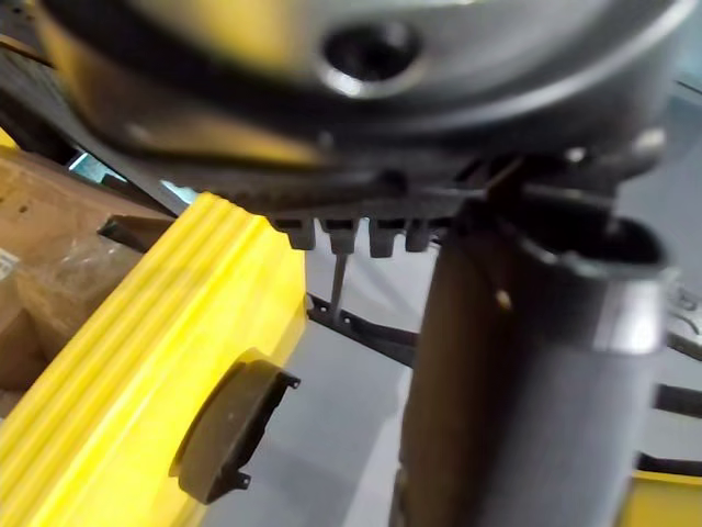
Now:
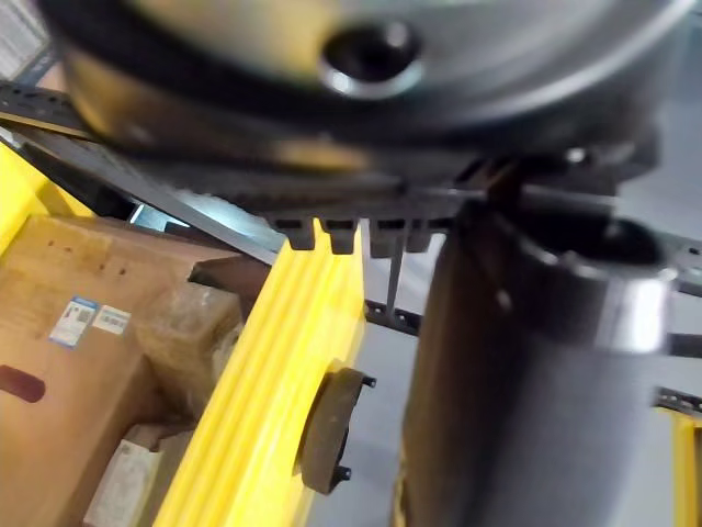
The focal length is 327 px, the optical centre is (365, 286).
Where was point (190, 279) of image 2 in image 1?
[100, 232]
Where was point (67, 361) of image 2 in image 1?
out of view
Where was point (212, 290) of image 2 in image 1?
[122, 248]
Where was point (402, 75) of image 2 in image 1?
moved
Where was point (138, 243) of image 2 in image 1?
[50, 181]
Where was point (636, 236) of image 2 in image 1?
on the gripper
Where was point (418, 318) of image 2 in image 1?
[364, 324]
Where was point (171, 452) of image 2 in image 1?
hidden
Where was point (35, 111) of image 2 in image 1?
out of view
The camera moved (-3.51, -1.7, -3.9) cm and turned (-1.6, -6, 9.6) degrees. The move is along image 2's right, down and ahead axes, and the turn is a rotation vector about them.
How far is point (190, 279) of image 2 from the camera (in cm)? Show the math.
Match in image 1: (100, 232)
Lens distortion: small
Corrected for the turn = (100, 232) rotated by (1.6, 6, -9.6) degrees = (146, 266)
Shift in x = 146 − 190 = -44 px
Pixels from centre = 146 − 365 = -219 px
Depth = (focal length × move right − pixels from centre × move ahead) / shift = (327 × (-3.51) − (-219) × (-3.9)) / (-44) = (-1147.77 − 854.1) / (-44) = -2001.87 / (-44) = 45.5 cm
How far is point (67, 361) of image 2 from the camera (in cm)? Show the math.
Match in image 1: out of view, so can't triangulate
Depth ≈ 41.8 cm
